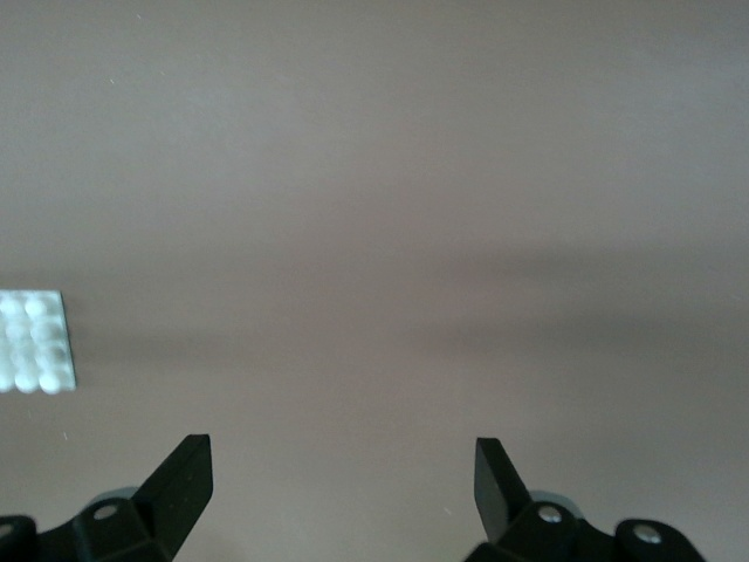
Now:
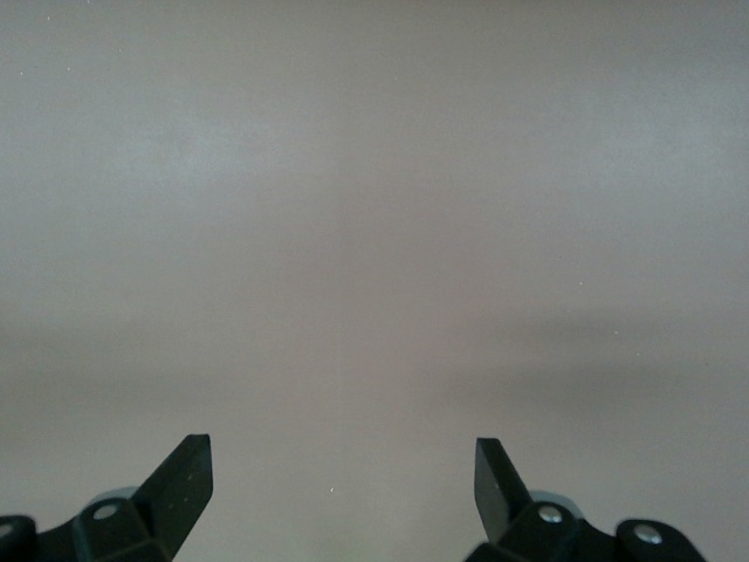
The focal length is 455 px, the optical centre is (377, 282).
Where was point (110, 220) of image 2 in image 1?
[212, 237]
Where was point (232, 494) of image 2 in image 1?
[345, 515]
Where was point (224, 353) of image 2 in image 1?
[336, 374]
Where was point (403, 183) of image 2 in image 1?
[538, 188]
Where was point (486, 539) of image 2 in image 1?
on the gripper
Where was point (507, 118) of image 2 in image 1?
[663, 110]
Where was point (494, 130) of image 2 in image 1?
[647, 125]
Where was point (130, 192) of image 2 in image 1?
[233, 206]
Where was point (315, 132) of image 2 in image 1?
[438, 134]
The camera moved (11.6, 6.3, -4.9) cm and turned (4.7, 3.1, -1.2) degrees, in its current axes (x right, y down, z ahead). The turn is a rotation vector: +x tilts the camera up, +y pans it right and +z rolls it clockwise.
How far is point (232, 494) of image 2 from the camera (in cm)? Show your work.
Same point in image 1: (345, 515)
Lens distortion: small
Corrected for the turn = (345, 515) rotated by (-4.7, -3.1, 1.2) degrees = (312, 565)
Shift in x = 312 − 232 = 80 px
Pixels from centre = 312 − 377 = -65 px
Depth = (focal length × move right − pixels from centre × move ahead) ÷ shift = (455 × 11.6 − (-65) × (-4.9)) ÷ 80 = (5278 − 318.5) ÷ 80 = 4959.5 ÷ 80 = 62.0 cm
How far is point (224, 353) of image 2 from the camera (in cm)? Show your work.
Same point in image 1: (336, 374)
Lens distortion: small
Corrected for the turn = (336, 374) rotated by (-4.7, -3.1, 1.2) degrees = (308, 413)
Shift in x = 308 − 224 = 84 px
Pixels from centre = 308 − 377 = -69 px
Depth = (focal length × move right − pixels from centre × move ahead) ÷ shift = (455 × 11.6 − (-69) × (-4.9)) ÷ 84 = (5278 − 338.1) ÷ 84 = 4939.9 ÷ 84 = 58.8 cm
